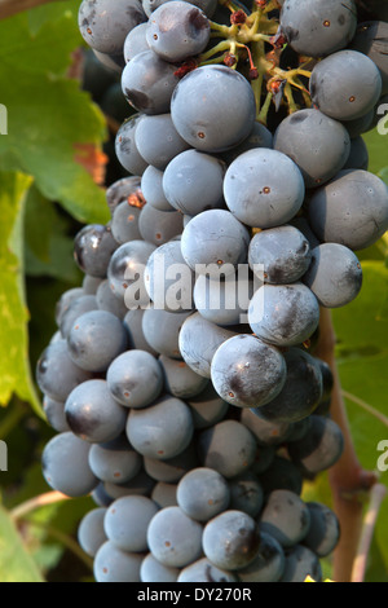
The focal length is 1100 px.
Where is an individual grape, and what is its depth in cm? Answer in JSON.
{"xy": [214, 109], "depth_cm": 20.6}
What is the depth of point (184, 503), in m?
0.256
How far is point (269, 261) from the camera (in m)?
0.208
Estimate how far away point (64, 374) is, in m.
0.263
